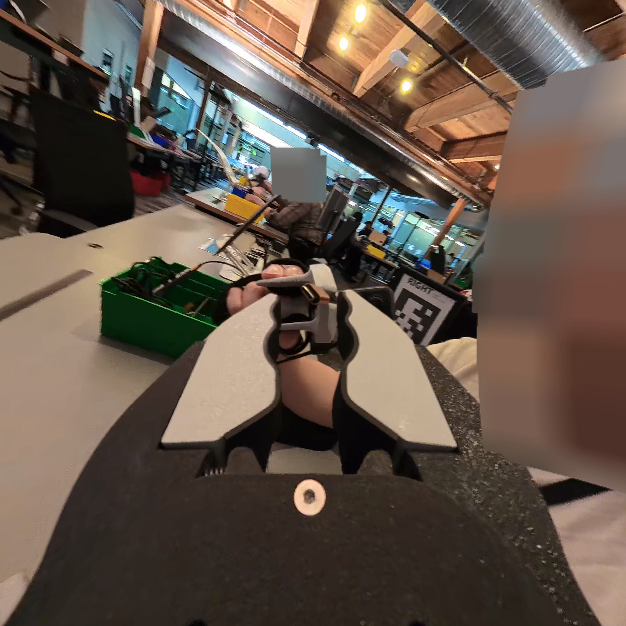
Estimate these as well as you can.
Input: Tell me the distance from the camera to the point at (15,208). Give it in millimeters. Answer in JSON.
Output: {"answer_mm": 2001}
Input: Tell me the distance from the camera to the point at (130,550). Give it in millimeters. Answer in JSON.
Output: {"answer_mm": 43}
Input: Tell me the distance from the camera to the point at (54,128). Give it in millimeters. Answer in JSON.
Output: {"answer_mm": 1003}
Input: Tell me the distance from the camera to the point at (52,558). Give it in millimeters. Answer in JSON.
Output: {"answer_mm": 45}
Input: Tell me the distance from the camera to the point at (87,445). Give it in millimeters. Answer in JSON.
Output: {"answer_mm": 312}
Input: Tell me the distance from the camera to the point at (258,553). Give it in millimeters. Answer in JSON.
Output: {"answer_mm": 42}
